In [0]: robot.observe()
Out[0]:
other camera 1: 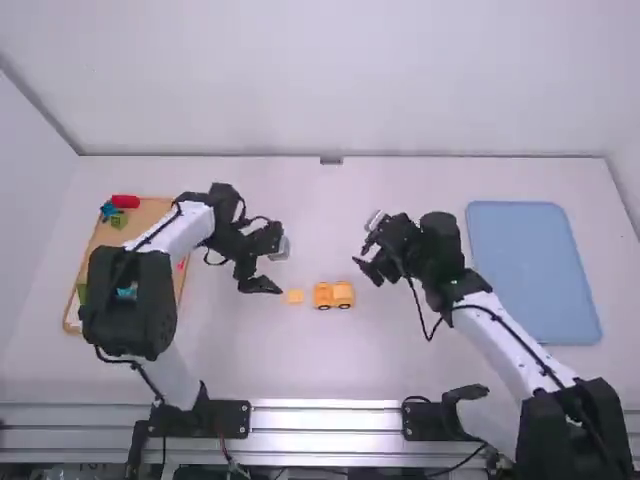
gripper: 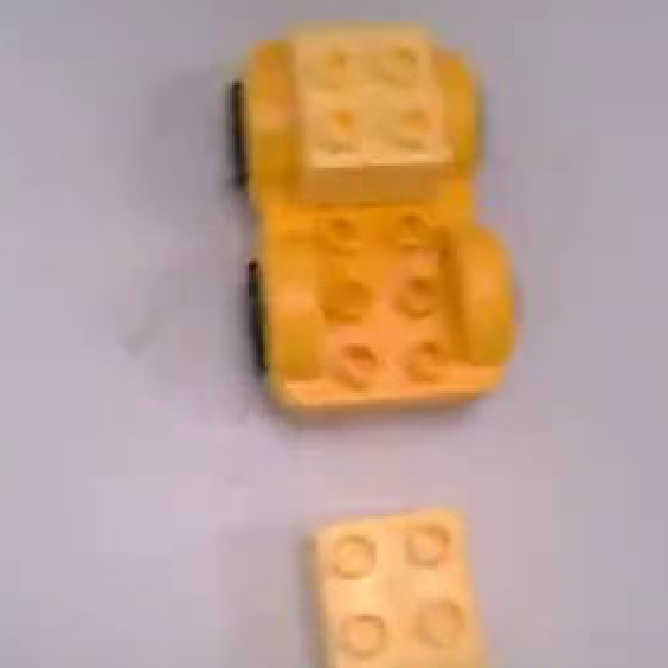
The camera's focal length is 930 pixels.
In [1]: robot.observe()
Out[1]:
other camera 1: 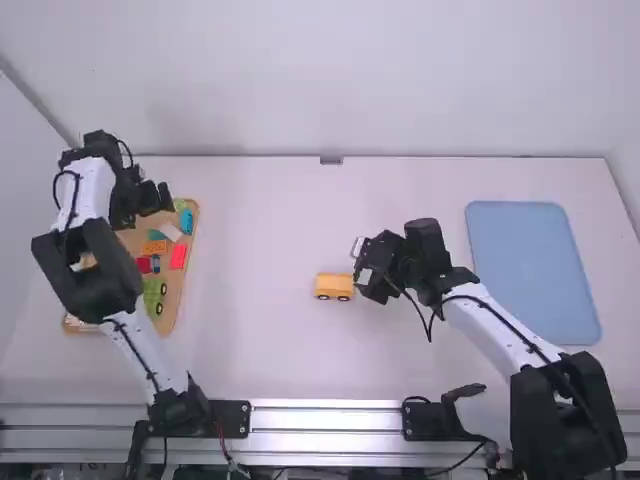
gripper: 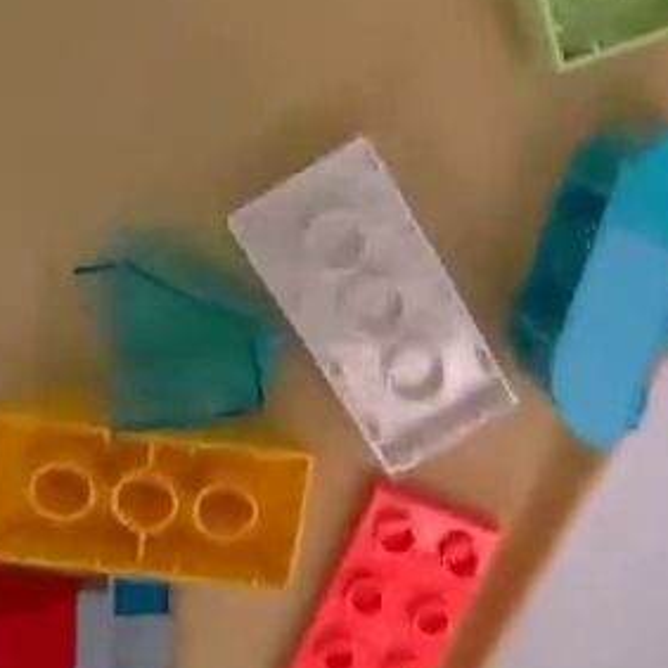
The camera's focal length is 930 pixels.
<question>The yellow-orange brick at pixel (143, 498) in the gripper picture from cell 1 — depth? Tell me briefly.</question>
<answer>About 185 millimetres.</answer>
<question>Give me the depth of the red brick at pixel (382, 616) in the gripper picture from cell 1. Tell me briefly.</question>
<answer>That's 210 millimetres.</answer>
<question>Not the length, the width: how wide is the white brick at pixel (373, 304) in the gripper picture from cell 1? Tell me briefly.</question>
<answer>Roughly 32 millimetres.</answer>
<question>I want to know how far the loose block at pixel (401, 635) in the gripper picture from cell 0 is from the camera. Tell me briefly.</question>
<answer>192 millimetres, roughly.</answer>
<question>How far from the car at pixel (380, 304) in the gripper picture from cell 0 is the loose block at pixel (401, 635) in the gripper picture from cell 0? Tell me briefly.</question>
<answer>About 73 millimetres, straight-line.</answer>
